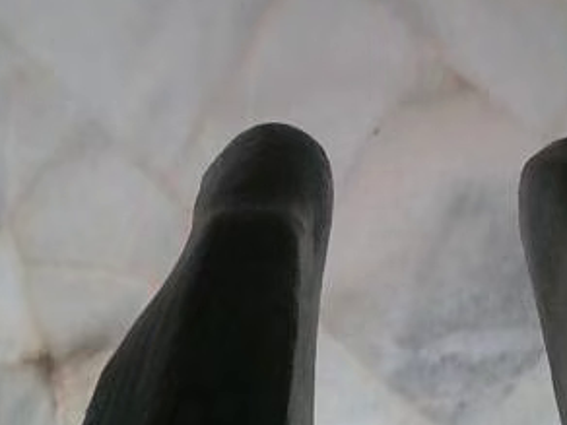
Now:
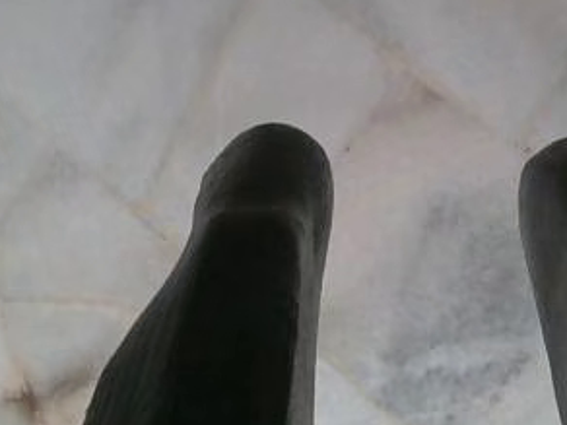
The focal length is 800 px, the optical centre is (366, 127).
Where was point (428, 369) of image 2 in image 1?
[442, 355]
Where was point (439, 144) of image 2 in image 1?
[467, 132]
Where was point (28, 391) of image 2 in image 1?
[46, 353]
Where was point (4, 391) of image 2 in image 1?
[23, 352]
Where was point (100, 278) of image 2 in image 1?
[123, 246]
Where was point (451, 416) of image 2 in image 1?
[463, 403]
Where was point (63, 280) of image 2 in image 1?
[87, 246]
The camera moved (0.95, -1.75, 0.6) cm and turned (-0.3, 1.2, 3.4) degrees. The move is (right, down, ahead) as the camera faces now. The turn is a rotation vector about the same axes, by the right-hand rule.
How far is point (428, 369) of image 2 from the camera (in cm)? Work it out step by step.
Same point in image 1: (442, 355)
Lens distortion: small
Corrected for the turn = (442, 355) rotated by (0.3, -1.2, -3.4) degrees = (438, 346)
Disparity in y = 346 − 369 = -23 px
Pixels from centre = 346 − 127 = 219 px
Depth = (focal length × move down − pixels from centre × move ahead) / disparity = (800 × (-1.75) − 219 × 0.6) / (-23) = (-1400 − 131.4) / (-23) = -1531.4 / (-23) = 66.6 cm
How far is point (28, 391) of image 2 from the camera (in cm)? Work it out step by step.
Same point in image 1: (46, 353)
Lens distortion: small
Corrected for the turn = (46, 353) rotated by (0.3, -1.2, -3.4) degrees = (41, 370)
Disparity in y = 370 − 391 = -21 px
Pixels from centre = 370 − 127 = 243 px
Depth = (focal length × move down − pixels from centre × move ahead) / disparity = (800 × (-1.75) − 243 × 0.6) / (-21) = (-1400 − 145.8) / (-21) = -1545.8 / (-21) = 73.6 cm
